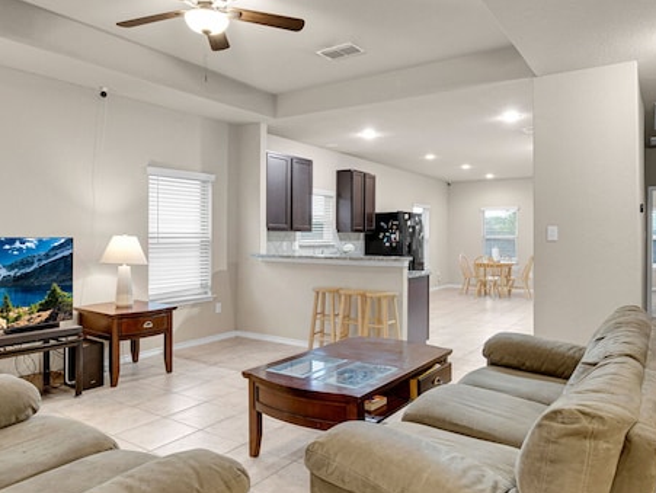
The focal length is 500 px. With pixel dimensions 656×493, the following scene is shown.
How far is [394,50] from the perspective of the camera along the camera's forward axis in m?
4.17

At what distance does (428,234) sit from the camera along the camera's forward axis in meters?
11.2

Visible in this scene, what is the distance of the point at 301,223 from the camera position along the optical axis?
261 inches

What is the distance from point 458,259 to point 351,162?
4.75 meters

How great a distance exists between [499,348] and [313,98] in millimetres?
3451

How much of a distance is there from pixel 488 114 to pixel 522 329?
9.65 ft

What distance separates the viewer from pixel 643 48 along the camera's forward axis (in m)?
3.35

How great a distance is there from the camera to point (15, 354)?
11.6 feet

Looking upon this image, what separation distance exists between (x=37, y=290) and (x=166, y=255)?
4.73 ft

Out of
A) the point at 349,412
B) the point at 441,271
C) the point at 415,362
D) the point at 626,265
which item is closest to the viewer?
the point at 349,412

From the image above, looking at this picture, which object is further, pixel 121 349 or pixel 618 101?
pixel 121 349

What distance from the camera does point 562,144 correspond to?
3.87m

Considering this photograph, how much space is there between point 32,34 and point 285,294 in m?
3.40

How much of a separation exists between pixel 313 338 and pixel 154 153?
8.23 ft

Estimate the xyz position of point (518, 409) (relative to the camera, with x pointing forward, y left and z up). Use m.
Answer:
(2.15, -0.82, -0.70)

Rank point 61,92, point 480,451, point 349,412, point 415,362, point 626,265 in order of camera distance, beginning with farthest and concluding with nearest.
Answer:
point 61,92 > point 626,265 > point 415,362 > point 349,412 > point 480,451

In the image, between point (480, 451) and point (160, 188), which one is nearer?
point (480, 451)

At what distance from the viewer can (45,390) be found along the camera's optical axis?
4.01 m

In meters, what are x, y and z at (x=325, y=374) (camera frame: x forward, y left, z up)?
(2.71, 0.01, -0.69)

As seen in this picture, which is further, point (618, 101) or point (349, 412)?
point (618, 101)

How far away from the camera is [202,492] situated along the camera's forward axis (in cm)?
132

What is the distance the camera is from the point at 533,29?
3051 mm

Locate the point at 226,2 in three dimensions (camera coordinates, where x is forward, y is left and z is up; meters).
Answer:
(2.89, 0.60, 1.44)
